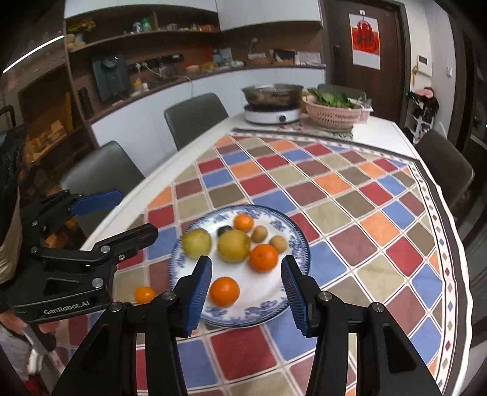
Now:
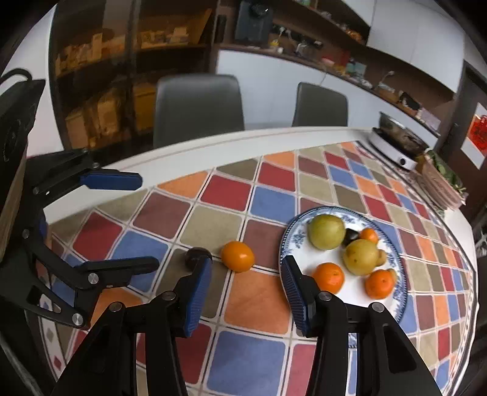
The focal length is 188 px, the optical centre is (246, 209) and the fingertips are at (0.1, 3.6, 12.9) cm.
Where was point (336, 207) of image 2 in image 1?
[210, 214]
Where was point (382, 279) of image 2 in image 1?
[257, 255]
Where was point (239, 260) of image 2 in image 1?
[143, 299]
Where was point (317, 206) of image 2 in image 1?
[191, 224]
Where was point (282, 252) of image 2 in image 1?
[170, 277]
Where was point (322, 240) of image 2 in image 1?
[193, 253]
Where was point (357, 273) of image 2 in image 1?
[237, 260]
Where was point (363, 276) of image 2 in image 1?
[245, 259]
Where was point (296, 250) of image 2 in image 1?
[181, 270]
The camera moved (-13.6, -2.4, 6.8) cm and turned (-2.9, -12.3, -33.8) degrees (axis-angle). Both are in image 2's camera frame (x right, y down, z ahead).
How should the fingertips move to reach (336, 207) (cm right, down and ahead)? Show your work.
In image 1: (210, 214)
Lens distortion: too large to triangulate
Estimated depth ≈ 28.4 cm
Right of the camera ≈ 14.8 cm
Down from the camera ≈ -0.3 cm
From the fingertips = (right, down, depth) - fingertips = (14.8, -0.3, 28.4) - (0.1, 3.6, 12.9) = (14.7, -3.9, 15.5) cm
If I closed now, would that point be between the fingertips? no
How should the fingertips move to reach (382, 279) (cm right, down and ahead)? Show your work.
In image 1: (257, 255)
Lens distortion: too large to triangulate
Estimated depth ≈ 17.7 cm
Right of the camera ≈ 17.0 cm
Down from the camera ≈ 8.6 cm
From the fingertips = (right, down, depth) - fingertips = (17.0, 8.6, 17.7) - (0.1, 3.6, 12.9) = (16.9, 5.0, 4.8) cm
If I closed now, would that point be between the fingertips? no
